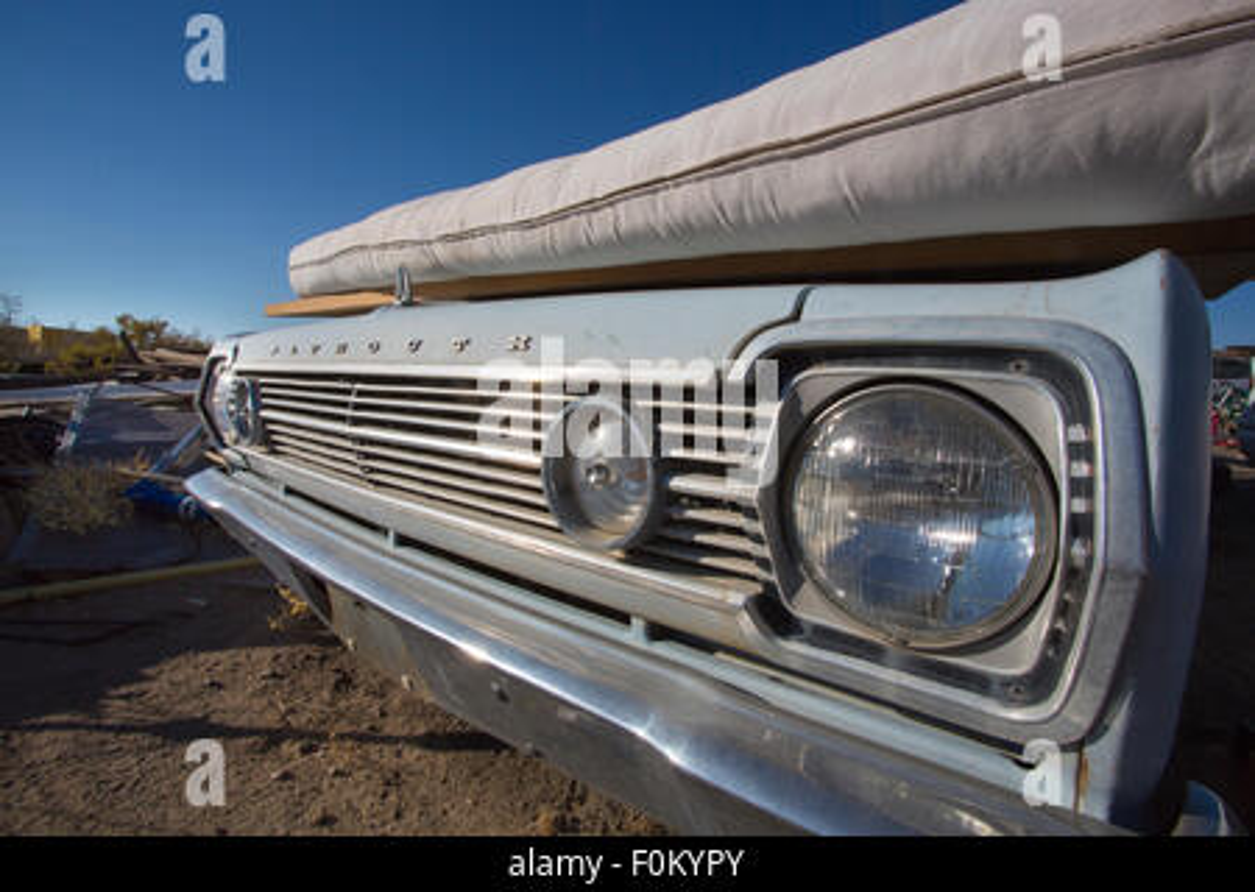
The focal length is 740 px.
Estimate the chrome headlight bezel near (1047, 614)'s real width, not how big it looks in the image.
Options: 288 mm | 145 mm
288 mm
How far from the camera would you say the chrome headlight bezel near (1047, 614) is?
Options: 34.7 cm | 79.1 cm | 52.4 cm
52.4 cm
